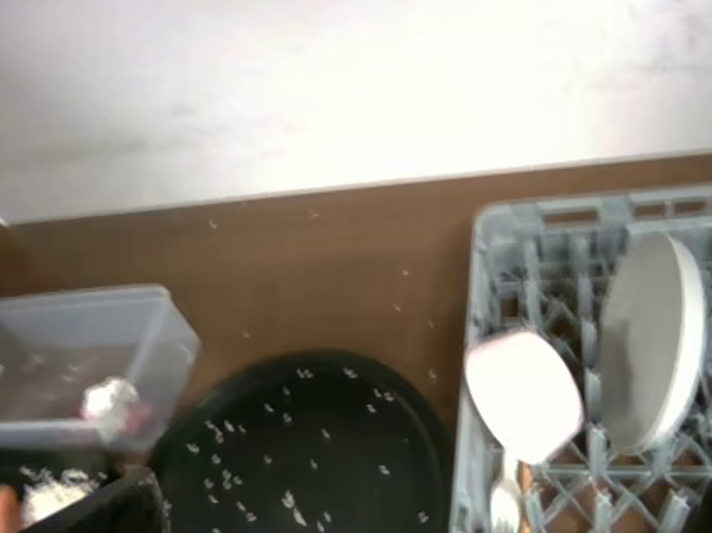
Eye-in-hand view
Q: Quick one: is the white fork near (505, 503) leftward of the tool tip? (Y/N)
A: N
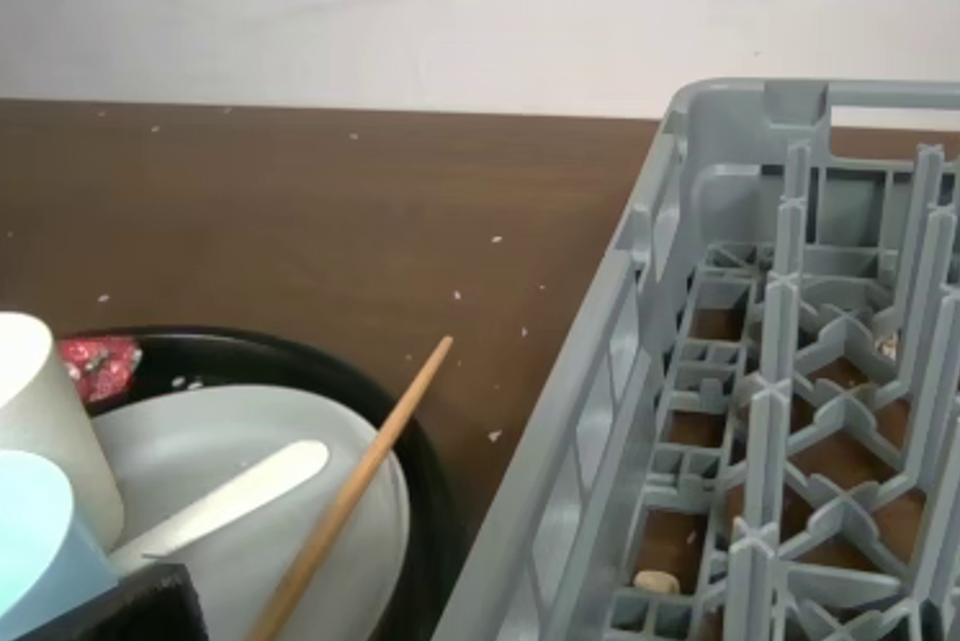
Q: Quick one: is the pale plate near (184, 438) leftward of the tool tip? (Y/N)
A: Y
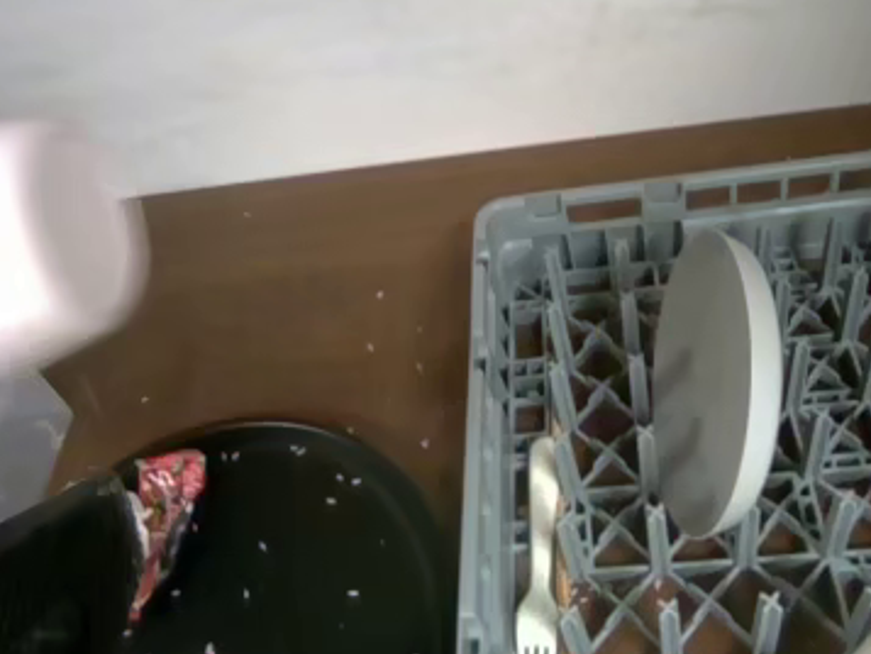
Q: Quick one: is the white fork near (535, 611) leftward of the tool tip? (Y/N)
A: N
